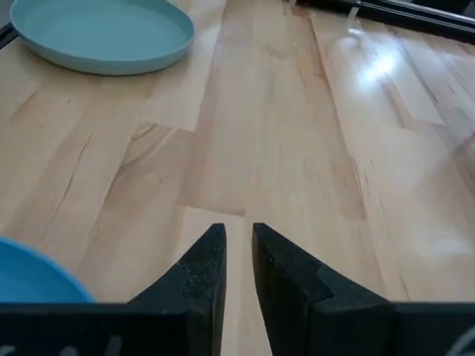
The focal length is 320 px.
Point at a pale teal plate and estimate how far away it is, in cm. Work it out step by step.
Location: (111, 38)
Endpoints: (23, 37), (192, 37)
Size in pixels = 192 - 23 = 169 px
Physical size ≈ 16.6 cm
Depth = focal length * physical size / size in pixels = 320 * 16.6 / 169 = 31.4 cm
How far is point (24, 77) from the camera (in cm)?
27.4
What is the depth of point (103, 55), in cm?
31.7
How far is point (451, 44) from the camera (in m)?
0.548
